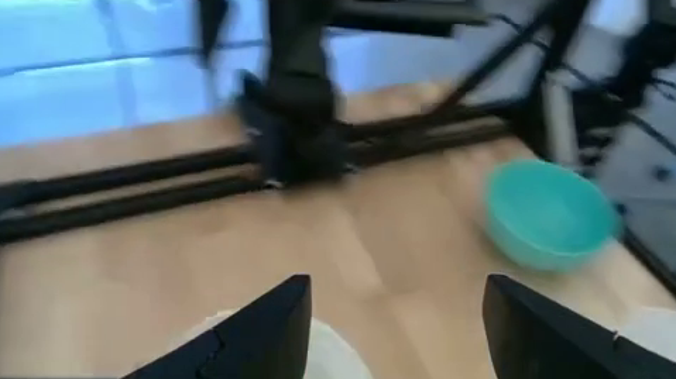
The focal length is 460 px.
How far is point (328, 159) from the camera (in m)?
0.600
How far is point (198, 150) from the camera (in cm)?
63.2
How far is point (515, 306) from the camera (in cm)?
8.6
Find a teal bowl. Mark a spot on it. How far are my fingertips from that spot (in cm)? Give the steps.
Where the fingertips would meet: pixel (399, 293), depth: about 11.0 cm
Teal bowl: pixel (552, 223), depth: about 57.4 cm
Forward = object depth - fingertip depth = 57.4 - 11.0 = 46.4 cm
Right of the fingertips: about 23.7 cm
Down from the fingertips: about -0.7 cm
Distance = sqrt(forward^2 + right^2 + down^2) = sqrt(46.4^2 + 23.7^2 + (-0.7)^2) = 52.1 cm
